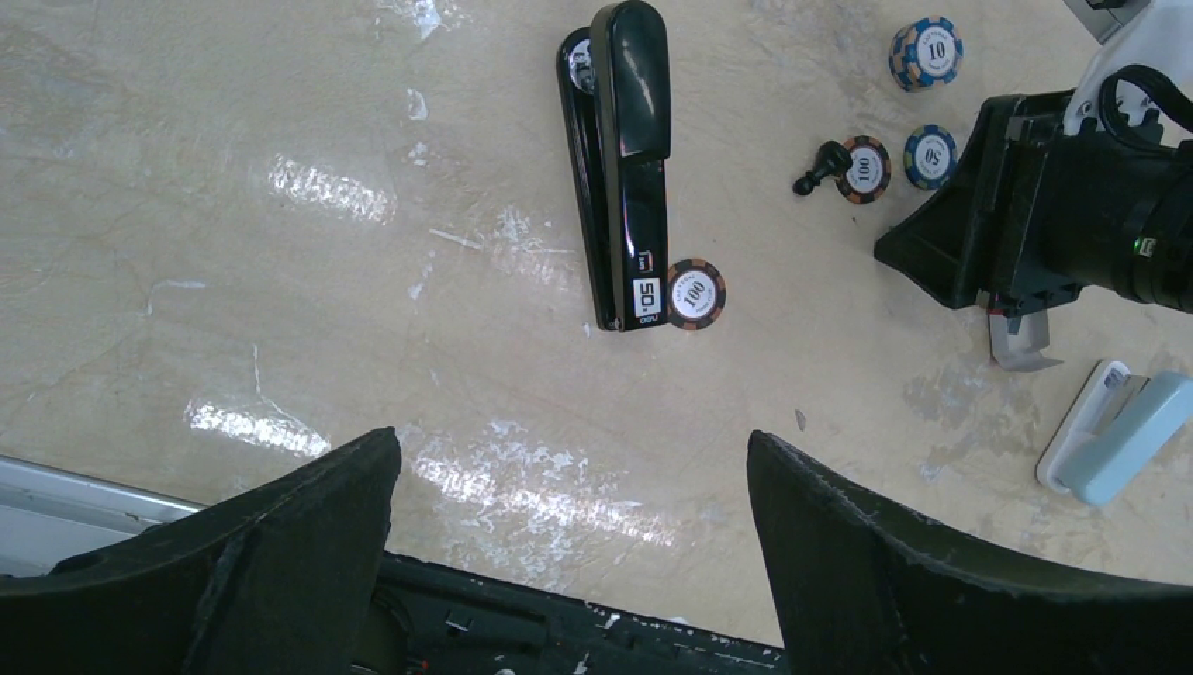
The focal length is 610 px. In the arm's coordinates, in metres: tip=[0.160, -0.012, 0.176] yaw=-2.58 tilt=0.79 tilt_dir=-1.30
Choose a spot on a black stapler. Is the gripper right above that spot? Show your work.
Black stapler: at (615, 76)
Spot straight below the gripper: (494, 360)
Error right in the image ≈ 0.041 m
Error up in the image ≈ 0.124 m
Image right, in the arm's axes = (cos(yaw), sin(yaw)) = (cos(-2.58), sin(-2.58)) = (-0.846, -0.533)
Image up, in the arm's axes = (-sin(yaw), cos(yaw)) = (0.533, -0.846)
Move = error right × image right + error up × image up = 0.041 × (-0.846, -0.533) + 0.124 × (0.533, -0.846) = (0.031, -0.127) m
Target = tip + move = (0.160, -0.012) + (0.031, -0.127) = (0.191, -0.139) m
Length of the move = √(0.031² + (-0.127)²) = 0.131 m
Lined up (within 0.02 m)? 0.131 ≥ 0.02, so no
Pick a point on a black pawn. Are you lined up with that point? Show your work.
Black pawn: at (834, 161)
Spot straight below the gripper: (494, 360)
Error right in the image ≈ 0.188 m
Error up in the image ≈ 0.111 m
Image right, in the arm's axes = (cos(yaw), sin(yaw)) = (cos(-2.58), sin(-2.58)) = (-0.846, -0.533)
Image up, in the arm's axes = (-sin(yaw), cos(yaw)) = (0.533, -0.846)
Move = error right × image right + error up × image up = 0.188 × (-0.846, -0.533) + 0.111 × (0.533, -0.846) = (-0.100, -0.194) m
Target = tip + move = (0.160, -0.012) + (-0.100, -0.194) = (0.060, -0.206) m
Length of the move = √((-0.100)² + (-0.194)²) = 0.218 m
Lined up (within 0.02 m)? 0.218 ≥ 0.02, so no
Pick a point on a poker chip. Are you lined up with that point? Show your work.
Poker chip: at (694, 277)
Spot straight below the gripper: (494, 360)
Error right in the image ≈ 0.110 m
Error up in the image ≈ 0.045 m
Image right, in the arm's axes = (cos(yaw), sin(yaw)) = (cos(-2.58), sin(-2.58)) = (-0.846, -0.533)
Image up, in the arm's axes = (-sin(yaw), cos(yaw)) = (0.533, -0.846)
Move = error right × image right + error up × image up = 0.110 × (-0.846, -0.533) + 0.045 × (0.533, -0.846) = (-0.069, -0.097) m
Target = tip + move = (0.160, -0.012) + (-0.069, -0.097) = (0.091, -0.109) m
Length of the move = √((-0.069)² + (-0.097)²) = 0.119 m
Lined up (within 0.02 m)? 0.119 ≥ 0.02, so no
